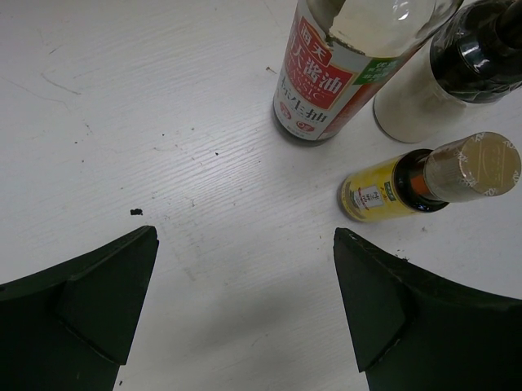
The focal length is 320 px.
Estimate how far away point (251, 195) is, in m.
0.28
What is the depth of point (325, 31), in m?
0.14
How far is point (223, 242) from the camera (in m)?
0.28
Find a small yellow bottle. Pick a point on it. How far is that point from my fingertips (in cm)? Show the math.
Where the fingertips would meet: at (243, 234), depth: about 14.9 cm
Small yellow bottle: at (474, 167), depth: about 13.3 cm
Ahead = object depth - fingertip depth = 13.3 - 14.9 = -1.6 cm
Right of the fingertips: about 9.7 cm
Down from the fingertips: about -3.0 cm
Distance = sqrt(ahead^2 + right^2 + down^2) = sqrt((-1.6)^2 + 9.7^2 + (-3.0)^2) = 10.3 cm
